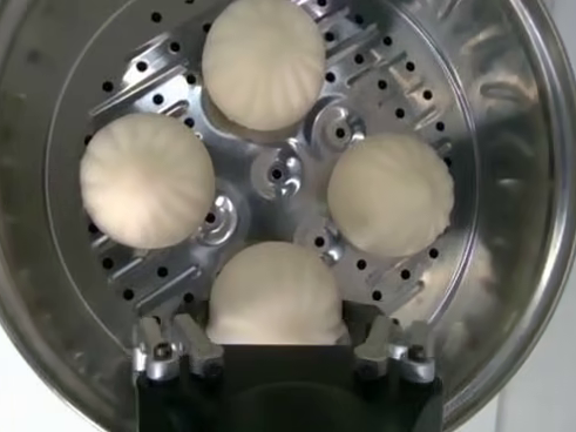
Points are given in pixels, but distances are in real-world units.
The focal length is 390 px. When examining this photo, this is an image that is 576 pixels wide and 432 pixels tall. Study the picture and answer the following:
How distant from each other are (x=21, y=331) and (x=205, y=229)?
11.2 centimetres

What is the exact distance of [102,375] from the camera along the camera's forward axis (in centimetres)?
18.8

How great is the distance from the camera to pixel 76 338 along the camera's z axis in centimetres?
18.8

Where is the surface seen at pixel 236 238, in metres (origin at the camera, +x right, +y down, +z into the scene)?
(-0.033, 0.014, 0.241)

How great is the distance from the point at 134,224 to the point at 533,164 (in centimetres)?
21.5

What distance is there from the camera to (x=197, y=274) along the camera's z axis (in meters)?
0.237

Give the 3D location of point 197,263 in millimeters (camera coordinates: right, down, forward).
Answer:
(-57, 30, 238)

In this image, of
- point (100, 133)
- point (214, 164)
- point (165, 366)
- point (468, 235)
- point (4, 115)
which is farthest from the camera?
point (468, 235)

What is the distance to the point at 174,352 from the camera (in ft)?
0.474

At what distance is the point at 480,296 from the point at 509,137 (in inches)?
3.71

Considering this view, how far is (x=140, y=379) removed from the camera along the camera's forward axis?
13.8 centimetres

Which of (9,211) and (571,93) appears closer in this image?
(9,211)

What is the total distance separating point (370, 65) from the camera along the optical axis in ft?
0.851

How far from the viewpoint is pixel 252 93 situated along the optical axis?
0.682ft

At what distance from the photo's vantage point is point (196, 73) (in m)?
0.241

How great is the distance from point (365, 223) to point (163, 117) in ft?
0.418

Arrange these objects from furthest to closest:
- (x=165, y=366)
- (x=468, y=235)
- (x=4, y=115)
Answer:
(x=468, y=235), (x=4, y=115), (x=165, y=366)

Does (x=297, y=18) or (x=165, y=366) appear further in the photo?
(x=297, y=18)

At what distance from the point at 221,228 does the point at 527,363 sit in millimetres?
371

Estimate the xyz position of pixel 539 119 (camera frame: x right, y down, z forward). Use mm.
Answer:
(132, -51, 212)

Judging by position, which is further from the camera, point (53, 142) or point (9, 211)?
point (53, 142)

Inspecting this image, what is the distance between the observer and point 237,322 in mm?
219

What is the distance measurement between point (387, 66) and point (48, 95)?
0.211 metres
